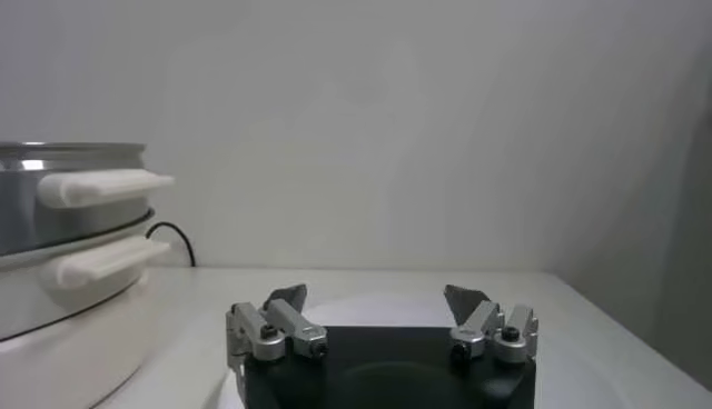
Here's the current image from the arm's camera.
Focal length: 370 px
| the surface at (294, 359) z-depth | 14 cm |
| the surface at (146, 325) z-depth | 36 cm |
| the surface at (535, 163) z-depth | 61 cm |
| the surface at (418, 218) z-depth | 63 cm |
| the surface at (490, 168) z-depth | 61 cm |
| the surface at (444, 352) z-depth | 15 cm |
